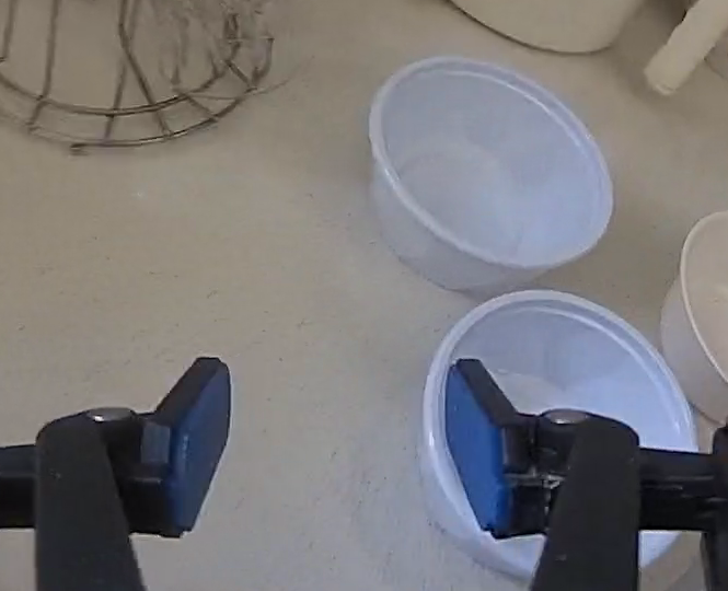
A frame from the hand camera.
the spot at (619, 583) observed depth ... 70 mm
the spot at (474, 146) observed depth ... 412 mm
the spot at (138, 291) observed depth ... 319 mm
